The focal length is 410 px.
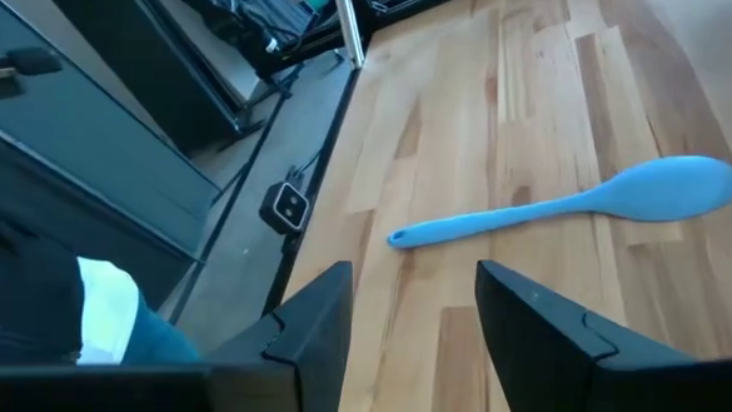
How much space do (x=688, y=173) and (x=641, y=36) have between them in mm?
195

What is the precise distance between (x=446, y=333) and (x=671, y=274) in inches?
6.37

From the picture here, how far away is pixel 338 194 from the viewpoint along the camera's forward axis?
498mm

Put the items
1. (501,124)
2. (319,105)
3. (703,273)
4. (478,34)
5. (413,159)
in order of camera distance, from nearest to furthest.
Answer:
1. (703,273)
2. (501,124)
3. (413,159)
4. (478,34)
5. (319,105)

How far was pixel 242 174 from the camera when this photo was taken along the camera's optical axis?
258.1cm

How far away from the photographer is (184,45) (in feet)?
9.039

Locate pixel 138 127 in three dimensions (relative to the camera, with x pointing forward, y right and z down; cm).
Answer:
(218.9, -120.9, -42.0)

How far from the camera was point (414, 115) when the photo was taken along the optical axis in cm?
51.9

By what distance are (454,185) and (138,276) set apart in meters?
1.989

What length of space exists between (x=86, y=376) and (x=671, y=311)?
0.311m

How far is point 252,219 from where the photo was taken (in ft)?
7.194

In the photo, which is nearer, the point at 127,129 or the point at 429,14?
the point at 429,14

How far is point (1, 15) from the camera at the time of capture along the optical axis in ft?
5.398

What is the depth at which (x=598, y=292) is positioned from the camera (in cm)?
27.8

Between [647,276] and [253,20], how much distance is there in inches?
31.11

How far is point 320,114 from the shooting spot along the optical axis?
256.5 cm

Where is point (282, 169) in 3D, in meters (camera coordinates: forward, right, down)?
(2.360, -0.479, -0.209)

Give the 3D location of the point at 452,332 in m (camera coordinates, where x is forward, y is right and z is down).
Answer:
(0.317, 0.068, 0.100)

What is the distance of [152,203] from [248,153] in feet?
2.618

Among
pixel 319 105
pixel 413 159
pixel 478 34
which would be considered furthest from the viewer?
pixel 319 105

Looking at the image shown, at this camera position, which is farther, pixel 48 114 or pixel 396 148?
pixel 48 114

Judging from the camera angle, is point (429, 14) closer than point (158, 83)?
Yes

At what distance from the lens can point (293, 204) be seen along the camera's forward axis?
0.477 metres
